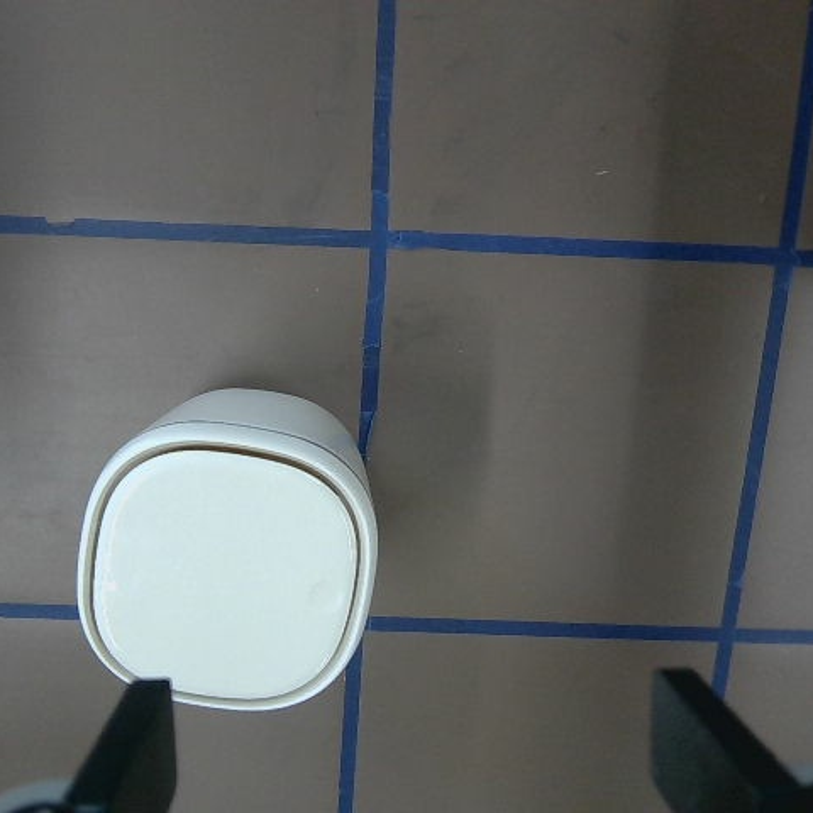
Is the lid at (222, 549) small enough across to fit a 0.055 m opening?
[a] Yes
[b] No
[b] No
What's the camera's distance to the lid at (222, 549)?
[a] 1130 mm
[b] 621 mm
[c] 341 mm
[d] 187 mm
[c] 341 mm
